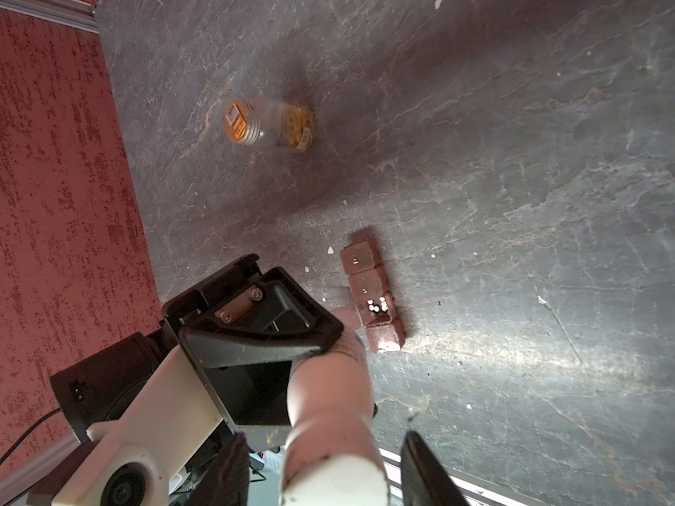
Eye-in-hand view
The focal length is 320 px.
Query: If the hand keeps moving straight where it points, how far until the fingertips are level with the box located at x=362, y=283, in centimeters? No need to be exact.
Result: Measured along the approach axis, the fingertips are short of the box located at x=362, y=283 by 25 cm.
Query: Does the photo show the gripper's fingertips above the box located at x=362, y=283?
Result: No.
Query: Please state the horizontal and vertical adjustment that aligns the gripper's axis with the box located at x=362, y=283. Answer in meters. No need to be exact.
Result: To center the box located at x=362, y=283 on the tool axis, the gripper moves 0.05 m right and 0.08 m down.
